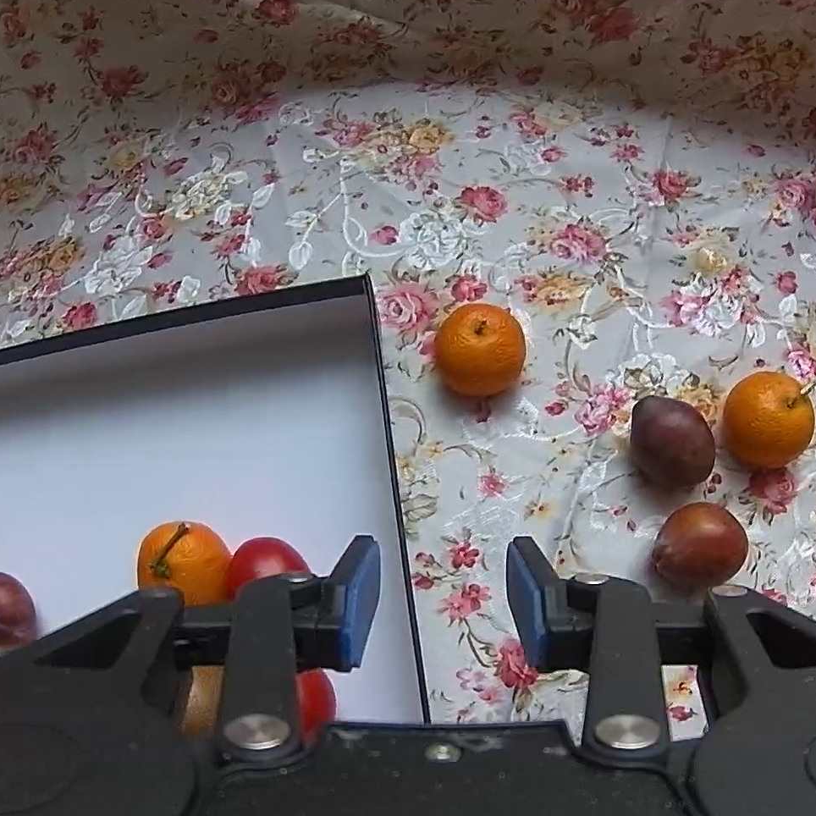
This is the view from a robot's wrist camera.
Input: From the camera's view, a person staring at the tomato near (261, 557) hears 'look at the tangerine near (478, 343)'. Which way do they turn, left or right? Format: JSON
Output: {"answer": "right"}
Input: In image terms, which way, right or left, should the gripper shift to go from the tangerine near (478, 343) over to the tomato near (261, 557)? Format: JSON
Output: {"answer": "left"}
